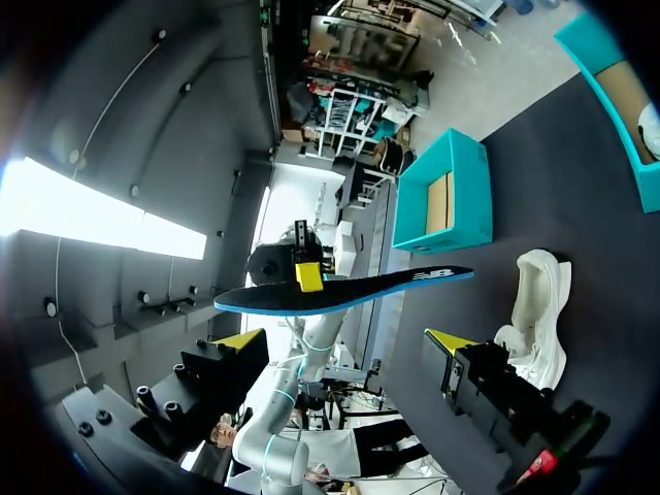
shallower of the spot at pixel (334,210) and the spot at pixel (326,109): the spot at pixel (326,109)
camera range to the spot at pixel (491,266): 45 centimetres
camera proximity the spot at pixel (427,215) vs the spot at pixel (246,199): the spot at pixel (427,215)
nearer to lens (the spot at pixel (330,144) / the spot at pixel (258,81)): the spot at pixel (258,81)
